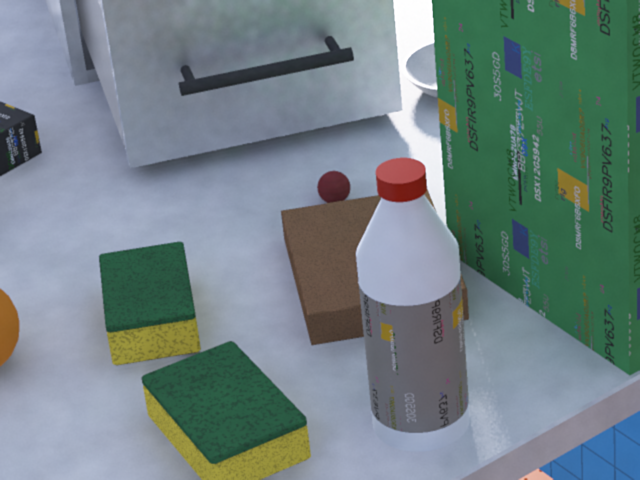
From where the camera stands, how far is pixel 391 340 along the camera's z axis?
1171 millimetres

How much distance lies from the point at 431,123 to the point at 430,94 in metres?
0.03

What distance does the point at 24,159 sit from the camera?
1572 mm

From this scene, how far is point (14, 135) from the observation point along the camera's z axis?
5.104 ft

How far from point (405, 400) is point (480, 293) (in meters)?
0.18

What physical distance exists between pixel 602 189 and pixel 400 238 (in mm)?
148

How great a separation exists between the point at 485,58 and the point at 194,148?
13.41 inches

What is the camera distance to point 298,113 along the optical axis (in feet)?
5.04

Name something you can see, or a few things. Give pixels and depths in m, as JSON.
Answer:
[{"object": "bottle", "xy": [412, 315], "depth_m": 1.157}]

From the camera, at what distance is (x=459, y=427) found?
1218 millimetres

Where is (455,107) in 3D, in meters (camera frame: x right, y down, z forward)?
(0.093, -0.091, 1.318)

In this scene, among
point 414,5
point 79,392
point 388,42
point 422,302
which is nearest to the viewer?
point 422,302

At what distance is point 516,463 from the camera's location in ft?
3.99

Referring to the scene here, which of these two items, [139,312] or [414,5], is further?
[414,5]

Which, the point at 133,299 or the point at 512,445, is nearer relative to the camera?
the point at 512,445

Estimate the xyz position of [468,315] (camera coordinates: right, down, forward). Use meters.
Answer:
(0.102, 0.052, 1.327)

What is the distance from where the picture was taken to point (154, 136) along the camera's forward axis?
4.967 feet

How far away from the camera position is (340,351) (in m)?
1.31
